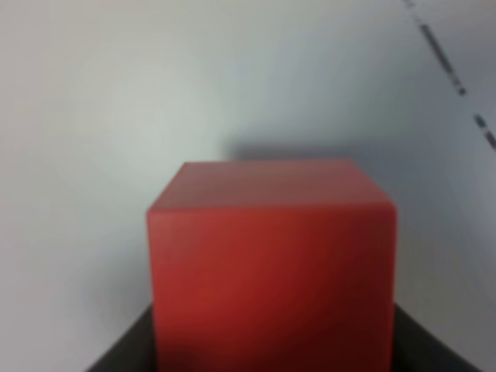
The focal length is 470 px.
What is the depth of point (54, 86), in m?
0.141
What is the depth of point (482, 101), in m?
0.140
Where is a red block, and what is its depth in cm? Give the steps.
Pixel: (271, 263)
Endpoints: (151, 265), (394, 265)
Span in pixels = 394 - 151 = 243 px
Actual span ≈ 4.3 cm
Distance from the camera = focal length × actual span / span in pixels = 470 × 4.3 / 243 = 8.3 cm
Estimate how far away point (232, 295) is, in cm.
8.5
